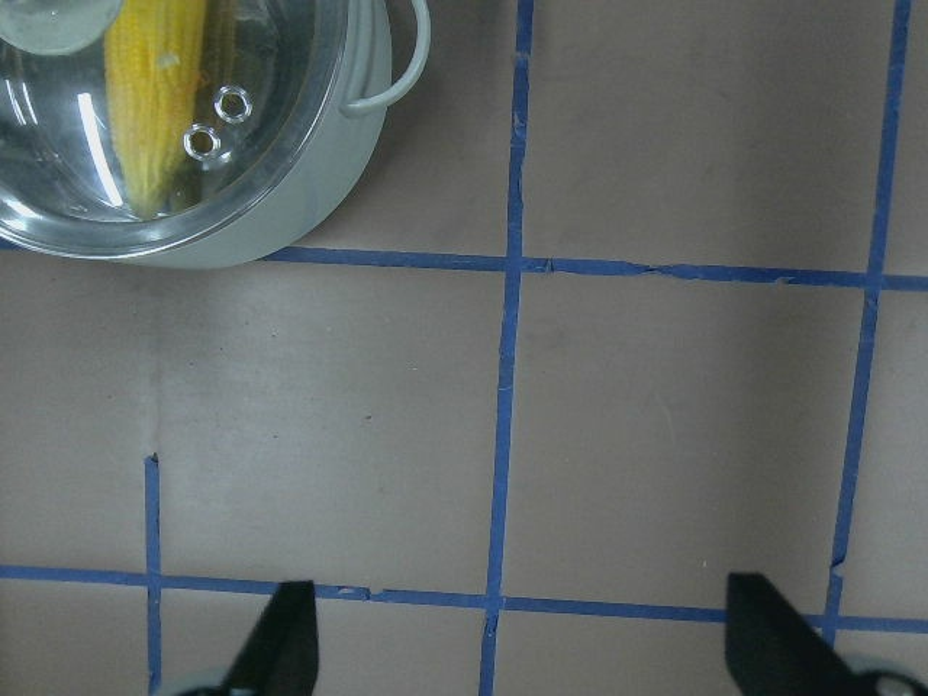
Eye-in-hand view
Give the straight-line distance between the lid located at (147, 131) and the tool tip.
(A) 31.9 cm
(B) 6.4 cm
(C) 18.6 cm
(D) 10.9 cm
A
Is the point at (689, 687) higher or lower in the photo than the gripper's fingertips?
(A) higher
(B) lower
B
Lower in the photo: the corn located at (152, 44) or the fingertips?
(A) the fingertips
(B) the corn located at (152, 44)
A
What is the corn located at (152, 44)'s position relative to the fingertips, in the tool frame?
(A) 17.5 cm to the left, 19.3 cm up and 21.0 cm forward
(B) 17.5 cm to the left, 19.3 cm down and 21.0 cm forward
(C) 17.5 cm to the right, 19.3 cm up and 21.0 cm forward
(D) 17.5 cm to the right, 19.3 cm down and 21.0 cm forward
A
